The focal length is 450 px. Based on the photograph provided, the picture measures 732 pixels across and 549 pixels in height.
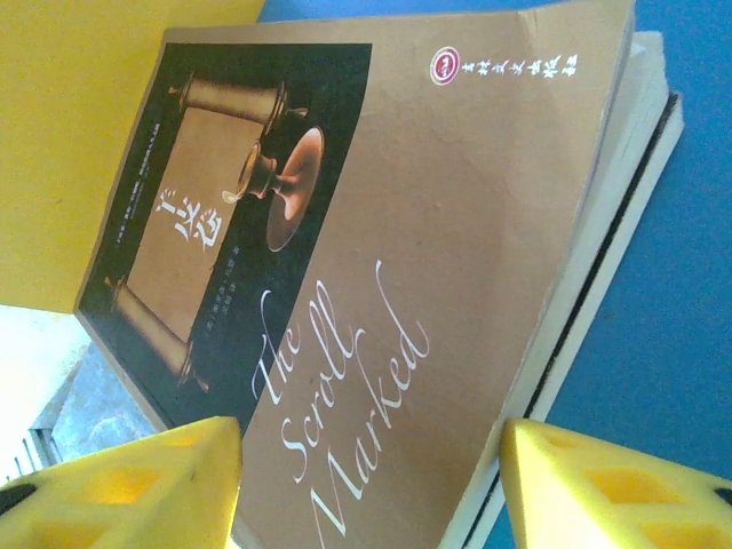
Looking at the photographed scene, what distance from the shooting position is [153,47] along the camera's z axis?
205mm

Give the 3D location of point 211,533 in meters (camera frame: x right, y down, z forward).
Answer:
(-0.028, 0.046, 0.077)

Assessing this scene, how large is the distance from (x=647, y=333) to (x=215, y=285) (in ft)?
0.411

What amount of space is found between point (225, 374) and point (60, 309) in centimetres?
13.3

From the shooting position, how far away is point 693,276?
0.320 ft

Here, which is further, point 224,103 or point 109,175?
point 109,175

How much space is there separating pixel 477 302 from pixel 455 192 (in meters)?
0.024

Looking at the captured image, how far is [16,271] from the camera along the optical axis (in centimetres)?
19.8

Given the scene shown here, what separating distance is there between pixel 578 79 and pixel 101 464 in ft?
0.333

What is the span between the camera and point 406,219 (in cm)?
10.3

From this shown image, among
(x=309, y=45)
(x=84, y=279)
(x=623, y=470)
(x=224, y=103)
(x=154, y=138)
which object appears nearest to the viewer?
(x=623, y=470)

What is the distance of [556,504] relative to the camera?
6.8 centimetres

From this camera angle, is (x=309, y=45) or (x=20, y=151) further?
(x=20, y=151)

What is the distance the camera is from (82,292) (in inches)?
8.52

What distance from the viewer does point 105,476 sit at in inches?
2.74

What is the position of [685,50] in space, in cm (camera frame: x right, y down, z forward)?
(7.7, -5.4, 10.9)

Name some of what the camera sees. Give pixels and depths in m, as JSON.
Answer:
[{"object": "brown book", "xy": [378, 263], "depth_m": 0.107}]

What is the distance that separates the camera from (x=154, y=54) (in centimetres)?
20.6
